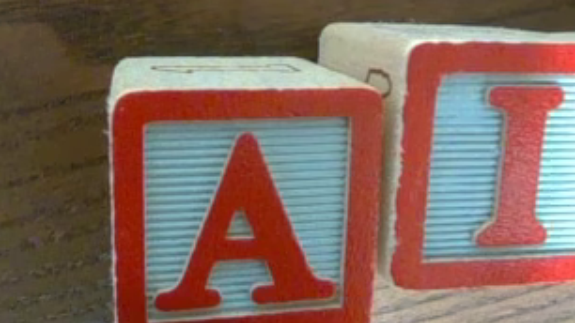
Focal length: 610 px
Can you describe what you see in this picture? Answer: I see two wooden alphabet blocks with red borders side by side, one showing a red A and the other a red I on pale blue ridged backgrounds, with a wood-grain surface around them.
What's the depth of the block @ (248, 224) in this frame? Roughly is fine. Answer: 7 cm
At what distance from the camera does the point at (527, 102) appear? Roughly is fine. Answer: 7 cm
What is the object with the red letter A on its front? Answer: It's a wooden alphabet block.
